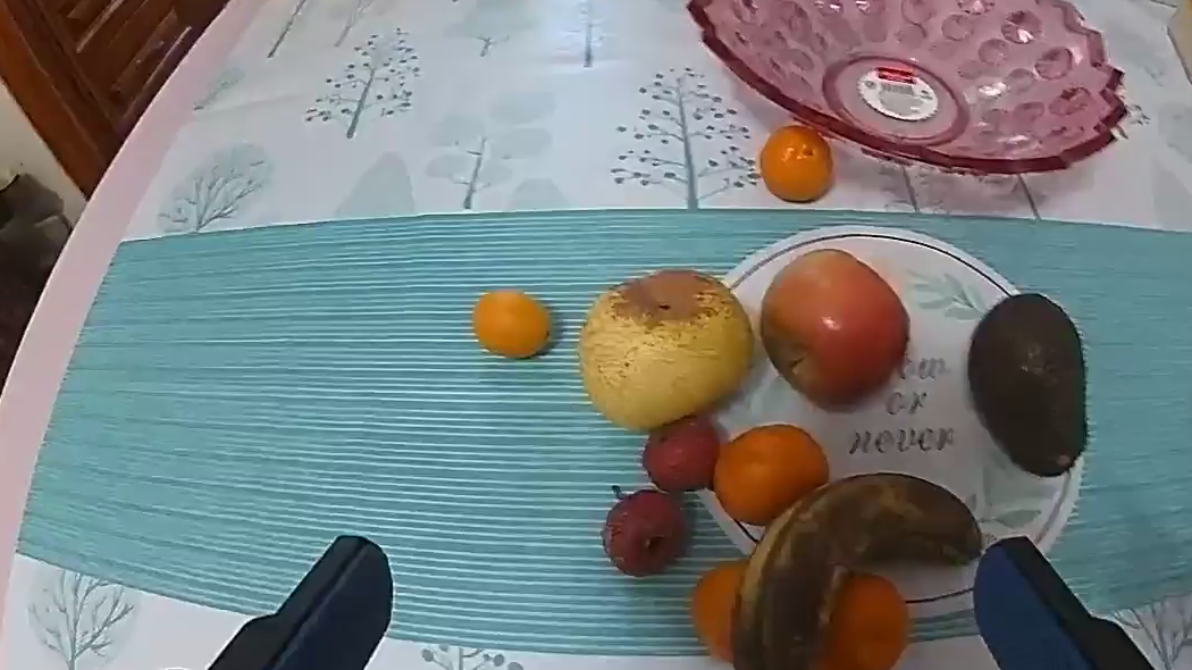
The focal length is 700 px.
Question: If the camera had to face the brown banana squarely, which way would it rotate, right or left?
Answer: Right

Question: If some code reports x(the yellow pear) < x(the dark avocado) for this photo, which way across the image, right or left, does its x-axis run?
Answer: Right

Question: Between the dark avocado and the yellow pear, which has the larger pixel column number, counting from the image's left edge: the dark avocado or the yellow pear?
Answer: The dark avocado

